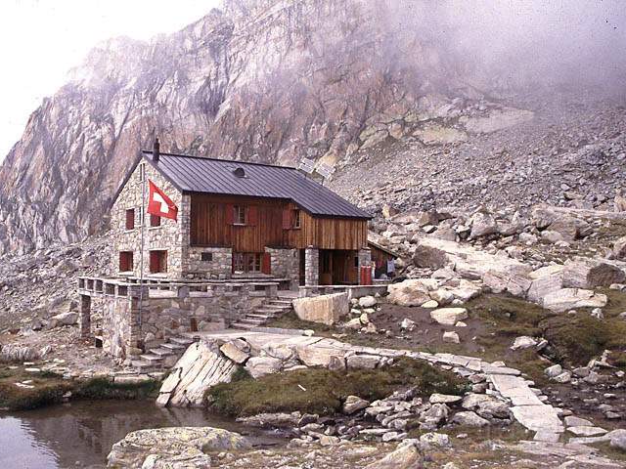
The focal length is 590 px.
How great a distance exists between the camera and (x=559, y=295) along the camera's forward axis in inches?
929

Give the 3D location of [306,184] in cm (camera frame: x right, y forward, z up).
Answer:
(-45, 4157, 355)

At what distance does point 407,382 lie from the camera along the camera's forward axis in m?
18.9

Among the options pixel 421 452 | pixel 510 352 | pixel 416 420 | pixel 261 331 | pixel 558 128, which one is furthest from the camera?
pixel 558 128

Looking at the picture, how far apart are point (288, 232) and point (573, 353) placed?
2088 centimetres

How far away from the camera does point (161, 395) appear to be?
21983 mm

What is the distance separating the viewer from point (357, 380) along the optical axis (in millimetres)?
19467

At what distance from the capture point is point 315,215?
36189mm

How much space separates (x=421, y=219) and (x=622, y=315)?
27579 mm

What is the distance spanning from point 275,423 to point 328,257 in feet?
70.9

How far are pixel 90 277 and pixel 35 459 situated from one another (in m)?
17.7

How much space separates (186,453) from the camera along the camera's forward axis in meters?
13.7

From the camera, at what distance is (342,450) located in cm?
1384

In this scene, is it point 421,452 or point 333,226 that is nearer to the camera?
point 421,452

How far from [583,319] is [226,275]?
2024 centimetres

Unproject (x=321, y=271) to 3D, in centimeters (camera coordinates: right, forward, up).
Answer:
(55, 3906, -243)

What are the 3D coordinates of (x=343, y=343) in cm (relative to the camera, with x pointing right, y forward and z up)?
(118, 2266, -419)

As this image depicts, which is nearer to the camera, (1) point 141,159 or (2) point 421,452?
(2) point 421,452

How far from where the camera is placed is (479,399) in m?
16.9

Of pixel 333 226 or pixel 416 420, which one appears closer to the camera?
pixel 416 420

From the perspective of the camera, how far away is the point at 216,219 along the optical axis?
3455 cm

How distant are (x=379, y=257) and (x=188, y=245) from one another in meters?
13.1

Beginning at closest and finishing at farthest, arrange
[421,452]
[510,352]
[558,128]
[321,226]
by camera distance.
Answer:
[421,452] < [510,352] < [321,226] < [558,128]
